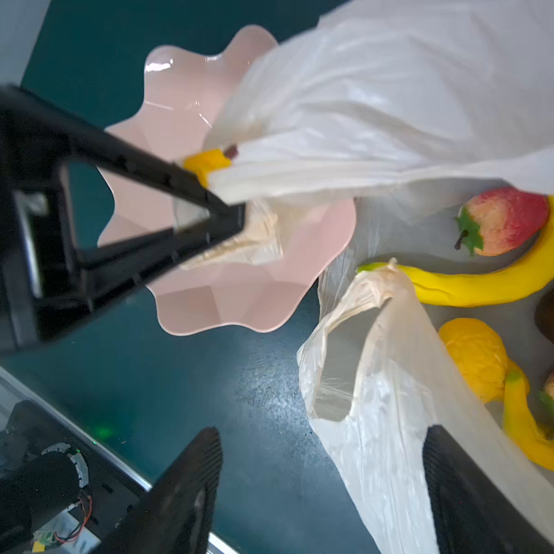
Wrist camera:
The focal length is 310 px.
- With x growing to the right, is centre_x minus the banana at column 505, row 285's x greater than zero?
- no
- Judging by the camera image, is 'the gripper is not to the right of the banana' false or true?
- true
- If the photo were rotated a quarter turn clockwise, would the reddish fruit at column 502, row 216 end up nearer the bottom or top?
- bottom
